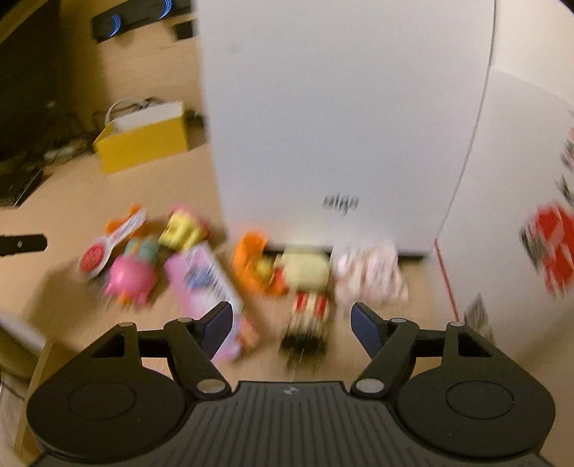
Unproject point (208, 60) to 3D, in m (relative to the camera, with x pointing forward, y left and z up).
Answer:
(0.140, 0.049, 0.108)

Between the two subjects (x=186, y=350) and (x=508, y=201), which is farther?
(x=508, y=201)

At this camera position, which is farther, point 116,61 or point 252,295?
point 116,61

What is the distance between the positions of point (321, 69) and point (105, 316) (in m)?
0.259

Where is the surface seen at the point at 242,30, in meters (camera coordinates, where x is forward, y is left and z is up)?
(0.127, 0.027, 0.120)

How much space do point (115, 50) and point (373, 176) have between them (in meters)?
0.660

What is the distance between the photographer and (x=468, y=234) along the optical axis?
0.165 metres

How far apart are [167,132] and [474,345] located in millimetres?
492

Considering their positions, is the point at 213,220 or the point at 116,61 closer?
the point at 213,220

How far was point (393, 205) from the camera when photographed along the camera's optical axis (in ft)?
0.636

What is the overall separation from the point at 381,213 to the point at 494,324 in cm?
11.7

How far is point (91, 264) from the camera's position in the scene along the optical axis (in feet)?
0.755

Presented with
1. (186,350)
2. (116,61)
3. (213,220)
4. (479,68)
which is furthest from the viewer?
(116,61)

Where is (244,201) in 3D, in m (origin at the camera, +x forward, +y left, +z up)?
(0.205, 0.032, 0.025)

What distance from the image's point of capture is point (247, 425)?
0.144 feet

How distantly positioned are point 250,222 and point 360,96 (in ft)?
0.413

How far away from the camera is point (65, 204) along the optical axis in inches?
13.63

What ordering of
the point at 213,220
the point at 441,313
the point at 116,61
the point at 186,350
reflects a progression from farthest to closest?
1. the point at 116,61
2. the point at 213,220
3. the point at 441,313
4. the point at 186,350

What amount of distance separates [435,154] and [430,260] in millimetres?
107

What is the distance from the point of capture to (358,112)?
0.154 meters

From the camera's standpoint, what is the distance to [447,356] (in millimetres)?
62

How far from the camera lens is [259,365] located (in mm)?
182

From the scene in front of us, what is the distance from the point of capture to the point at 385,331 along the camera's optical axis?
0.297 ft
